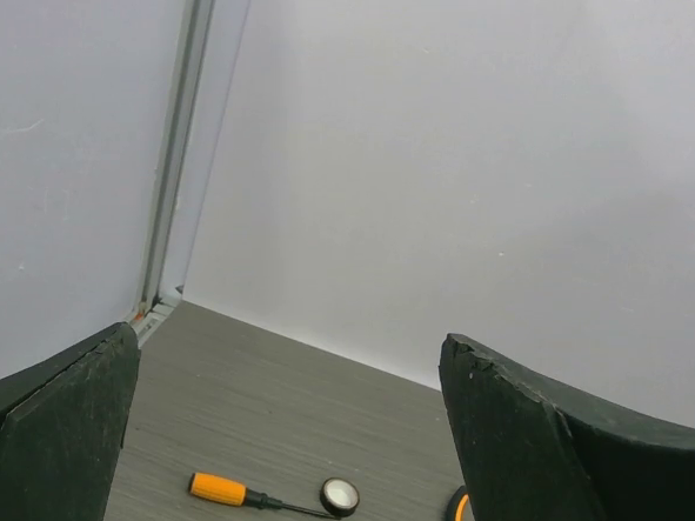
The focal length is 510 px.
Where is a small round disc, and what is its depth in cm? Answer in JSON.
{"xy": [338, 493], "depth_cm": 54.3}
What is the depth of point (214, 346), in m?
0.733
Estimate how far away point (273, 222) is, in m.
0.764
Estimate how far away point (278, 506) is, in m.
0.515
